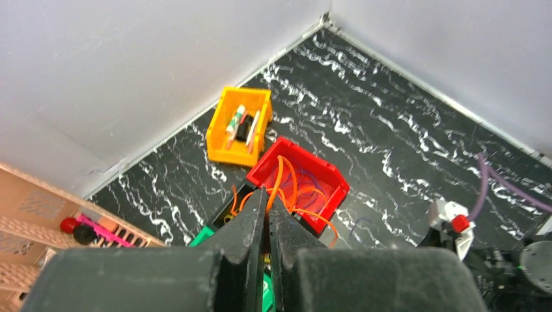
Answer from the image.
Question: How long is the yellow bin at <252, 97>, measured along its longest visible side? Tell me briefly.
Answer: My estimate is 0.189 m.

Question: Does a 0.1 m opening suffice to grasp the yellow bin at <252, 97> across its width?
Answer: No.

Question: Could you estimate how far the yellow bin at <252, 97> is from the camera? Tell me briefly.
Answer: Looks like 0.698 m.

